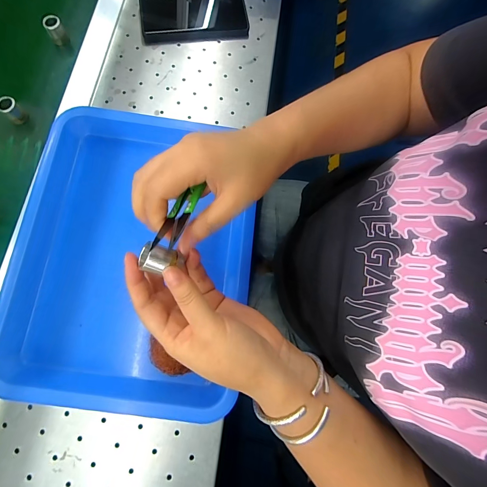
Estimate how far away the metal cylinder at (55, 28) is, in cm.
40.4
